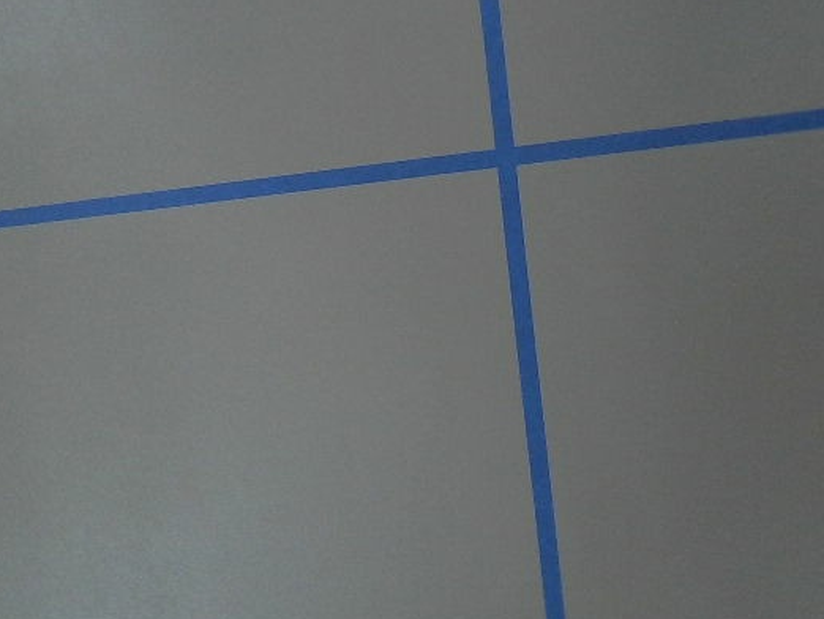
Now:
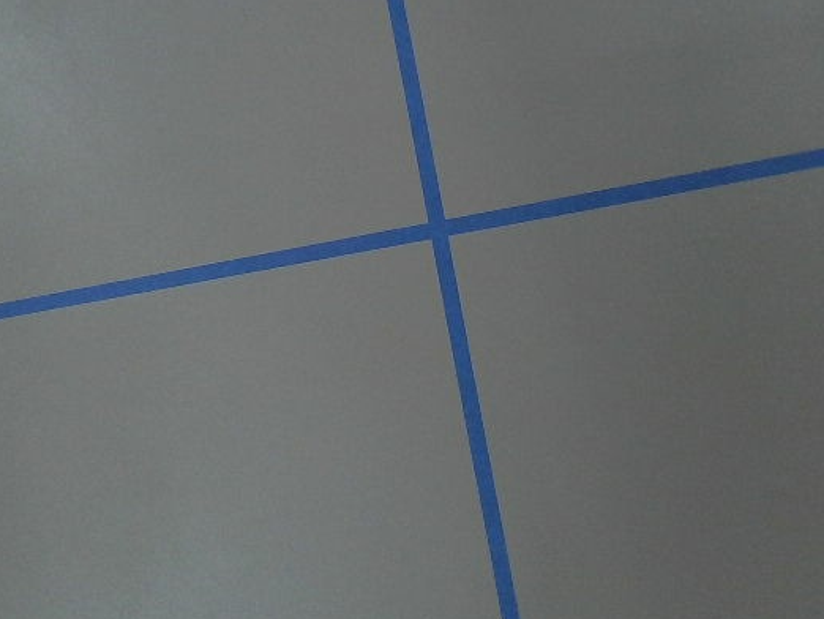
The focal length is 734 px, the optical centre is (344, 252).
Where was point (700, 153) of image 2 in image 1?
[807, 91]
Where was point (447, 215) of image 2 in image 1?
[517, 142]
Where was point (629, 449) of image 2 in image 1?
[696, 410]
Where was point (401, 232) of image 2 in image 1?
[464, 158]
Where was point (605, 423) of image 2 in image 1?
[672, 381]
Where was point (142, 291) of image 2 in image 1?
[169, 206]
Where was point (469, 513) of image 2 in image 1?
[515, 468]
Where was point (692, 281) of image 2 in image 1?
[783, 233]
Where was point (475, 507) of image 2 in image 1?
[523, 462]
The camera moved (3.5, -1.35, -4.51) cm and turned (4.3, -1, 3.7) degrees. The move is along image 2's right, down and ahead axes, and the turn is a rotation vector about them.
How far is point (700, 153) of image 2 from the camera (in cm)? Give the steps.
In image 1: (807, 91)
Lens distortion: small
Without the rotation = (807, 91) rotated by (-4.3, 1, -3.7) degrees = (808, 117)
Disparity in x = 808 - 700 = 108 px
Pixels from centre = 808 - 344 = 464 px
Depth = (focal length · move right - pixels from centre · move ahead) / disparity = (734 · 3.5 - 464 · (-4.51)) / 108 = (2569 - (-2092.64)) / 108 = 4661.64 / 108 = 43.2 cm
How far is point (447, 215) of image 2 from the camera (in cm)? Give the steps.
In image 1: (517, 142)
Lens distortion: small
Without the rotation = (517, 142) rotated by (-4.3, 1, -3.7) degrees = (523, 186)
Disparity in x = 523 - 447 = 76 px
Pixels from centre = 523 - 344 = 179 px
Depth = (focal length · move right - pixels from centre · move ahead) / disparity = (734 · 3.5 - 179 · (-4.51)) / 76 = (2569 - (-807.29)) / 76 = 3376.29 / 76 = 44.4 cm
